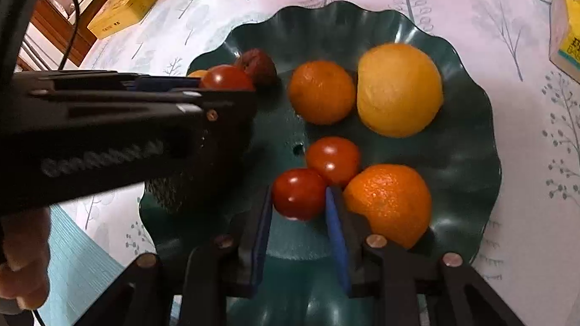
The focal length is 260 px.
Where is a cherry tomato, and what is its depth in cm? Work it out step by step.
Location: (297, 191)
Opposite edges: (299, 168), (299, 220)
Apparent span = 220 - 168 = 52 px
Physical span ~ 2.5 cm
Depth = focal length * physical span / apparent span = 260 * 2.5 / 52 = 12.5 cm
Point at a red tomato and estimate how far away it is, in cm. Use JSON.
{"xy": [221, 78], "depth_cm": 14.4}
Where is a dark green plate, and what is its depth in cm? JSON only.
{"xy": [300, 311], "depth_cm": 11.1}
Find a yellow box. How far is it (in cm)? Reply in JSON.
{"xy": [127, 8], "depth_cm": 34.7}
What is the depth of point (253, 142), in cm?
17.6
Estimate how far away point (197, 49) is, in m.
0.263
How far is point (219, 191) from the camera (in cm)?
16.4
